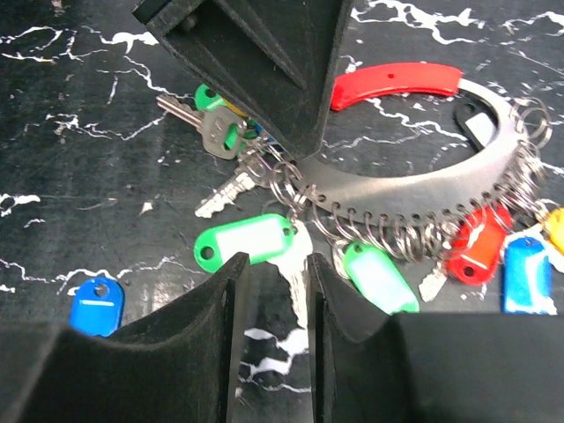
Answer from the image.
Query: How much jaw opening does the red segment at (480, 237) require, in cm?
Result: 2.2 cm.
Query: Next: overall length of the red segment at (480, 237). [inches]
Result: 1.6 in.
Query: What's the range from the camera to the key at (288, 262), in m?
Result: 0.189 m.
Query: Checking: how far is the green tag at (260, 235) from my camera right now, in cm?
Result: 18.5 cm.
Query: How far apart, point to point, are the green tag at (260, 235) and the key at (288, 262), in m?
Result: 0.019 m.
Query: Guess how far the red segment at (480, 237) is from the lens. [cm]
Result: 19.1 cm.
